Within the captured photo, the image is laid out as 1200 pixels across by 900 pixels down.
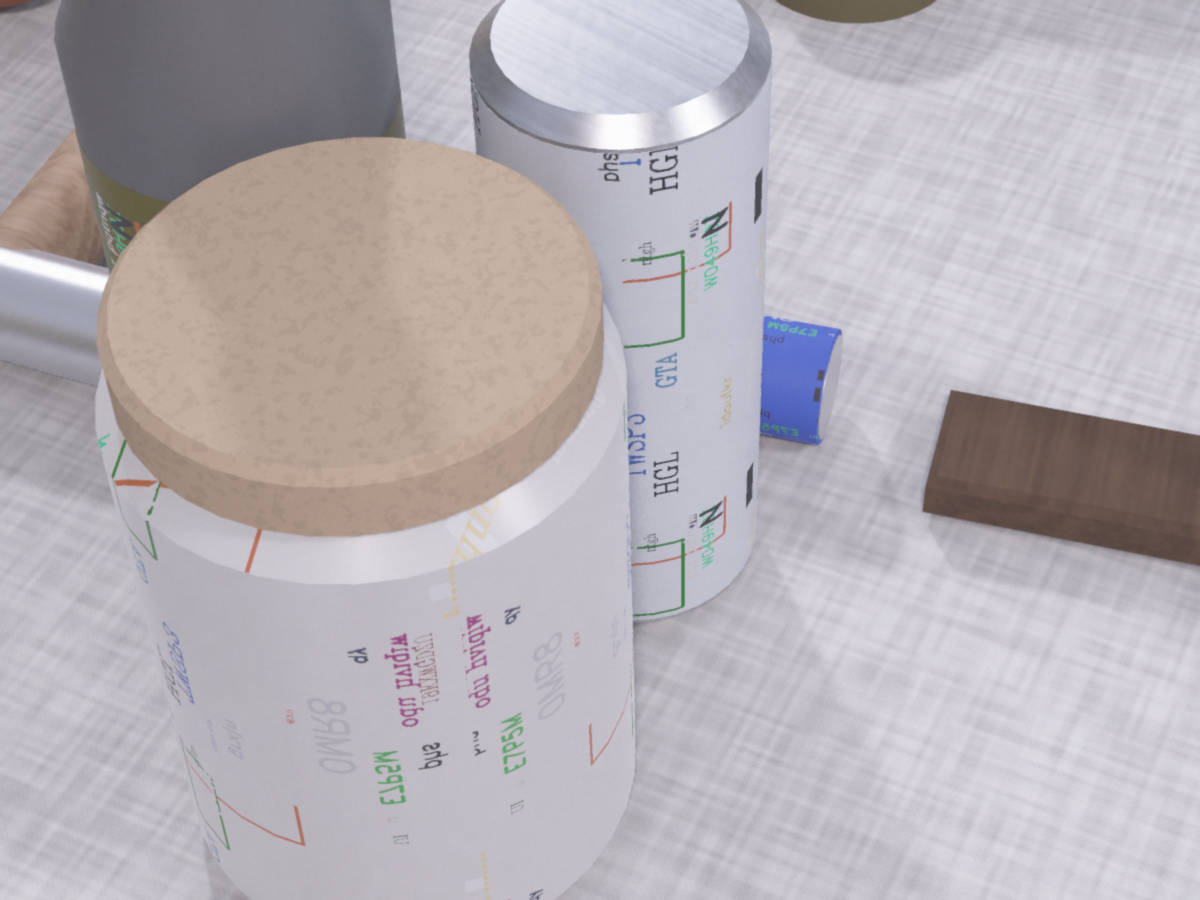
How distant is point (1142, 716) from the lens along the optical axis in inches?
18.64

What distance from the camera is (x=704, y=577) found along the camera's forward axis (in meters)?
0.484

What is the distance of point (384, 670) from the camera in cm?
37.4

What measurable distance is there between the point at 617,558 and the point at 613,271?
0.052 metres

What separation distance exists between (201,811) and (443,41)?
0.859 ft

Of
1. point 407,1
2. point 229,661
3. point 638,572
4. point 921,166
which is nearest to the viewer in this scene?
point 229,661

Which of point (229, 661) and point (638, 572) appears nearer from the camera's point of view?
point (229, 661)

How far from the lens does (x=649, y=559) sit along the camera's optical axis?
0.473m

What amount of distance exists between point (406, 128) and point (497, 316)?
24.7 cm

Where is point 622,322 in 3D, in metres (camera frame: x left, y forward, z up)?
(-0.004, 0.425, 0.023)

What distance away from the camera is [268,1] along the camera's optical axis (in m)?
0.394

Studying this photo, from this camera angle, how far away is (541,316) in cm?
36.8

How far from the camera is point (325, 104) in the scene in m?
0.406

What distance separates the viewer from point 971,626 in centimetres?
49.0

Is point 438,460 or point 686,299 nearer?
point 438,460

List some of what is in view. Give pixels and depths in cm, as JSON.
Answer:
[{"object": "jar", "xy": [379, 520], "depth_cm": 35.4}]

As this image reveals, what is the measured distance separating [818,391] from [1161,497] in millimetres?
75

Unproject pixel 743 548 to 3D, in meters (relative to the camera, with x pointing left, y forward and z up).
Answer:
(-0.030, 0.491, -0.020)
